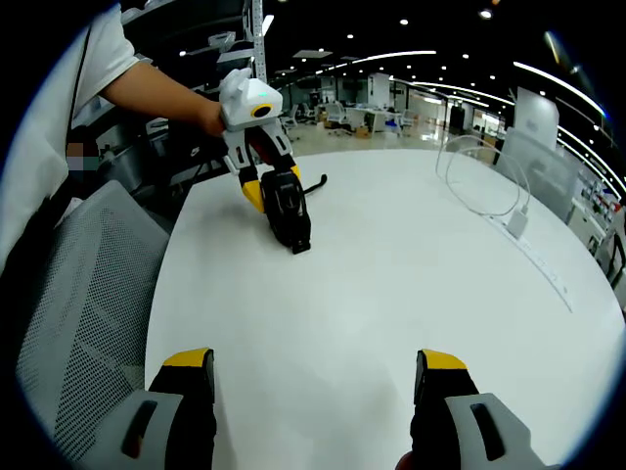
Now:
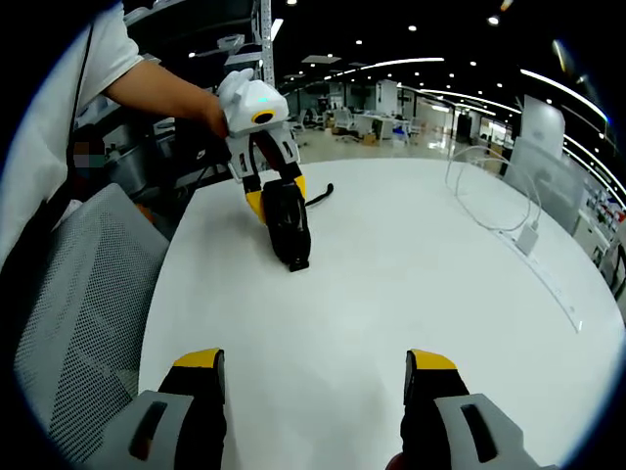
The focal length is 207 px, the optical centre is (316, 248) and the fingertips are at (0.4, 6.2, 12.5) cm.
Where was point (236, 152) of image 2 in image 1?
[232, 145]
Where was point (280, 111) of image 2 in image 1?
[277, 104]
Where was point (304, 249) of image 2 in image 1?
[305, 232]
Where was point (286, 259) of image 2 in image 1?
[287, 243]
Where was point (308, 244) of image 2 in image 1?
[308, 227]
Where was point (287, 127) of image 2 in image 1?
[279, 123]
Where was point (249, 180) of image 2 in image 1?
[246, 171]
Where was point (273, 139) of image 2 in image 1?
[267, 134]
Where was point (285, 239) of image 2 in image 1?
[285, 223]
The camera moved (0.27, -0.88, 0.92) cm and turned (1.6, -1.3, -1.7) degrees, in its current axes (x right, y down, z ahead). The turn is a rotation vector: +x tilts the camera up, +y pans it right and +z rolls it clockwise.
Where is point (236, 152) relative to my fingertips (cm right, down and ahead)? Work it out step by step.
In image 1: (232, 145)
Lens distortion: too large to triangulate
Depth ≈ 23.9 cm
Right of the camera ≈ -10.6 cm
Down from the camera ≈ -12.8 cm
Offset = (right, down, depth) - fingertips = (-10.6, -12.8, 23.9) - (0.4, 6.2, 12.5) = (-11.0, -19.0, 11.4) cm
Would the fingertips close on that exact spot? no
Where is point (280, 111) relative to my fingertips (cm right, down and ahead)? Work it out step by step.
In image 1: (277, 104)
Lens distortion: too large to triangulate
Depth ≈ 20.1 cm
Right of the camera ≈ -4.2 cm
Down from the camera ≈ -16.1 cm
Offset = (right, down, depth) - fingertips = (-4.2, -16.1, 20.1) - (0.4, 6.2, 12.5) = (-4.6, -22.3, 7.6) cm
Would the fingertips close on that exact spot? no
